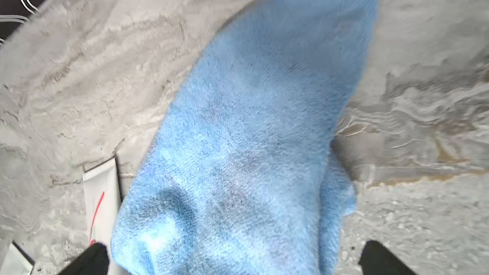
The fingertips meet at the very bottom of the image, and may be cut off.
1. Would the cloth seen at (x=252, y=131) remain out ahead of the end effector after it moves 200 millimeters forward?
no
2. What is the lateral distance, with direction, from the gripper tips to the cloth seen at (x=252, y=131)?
7 millimeters right
